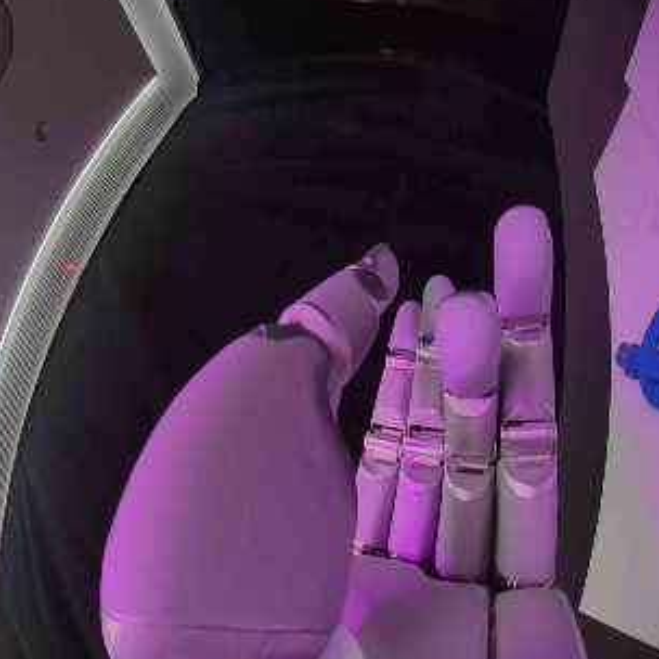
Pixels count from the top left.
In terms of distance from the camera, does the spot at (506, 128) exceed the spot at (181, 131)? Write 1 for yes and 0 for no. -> 0
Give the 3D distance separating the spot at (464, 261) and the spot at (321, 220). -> The distance separating the spot at (464, 261) and the spot at (321, 220) is roughly 0.385 meters.
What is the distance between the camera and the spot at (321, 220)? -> The spot at (321, 220) is at a depth of 0.806 meters.
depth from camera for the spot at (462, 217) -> The spot at (462, 217) sits 0.723 meters from the camera.
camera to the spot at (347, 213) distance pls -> Along the camera's viewing axis, the spot at (347, 213) is 0.797 meters out.
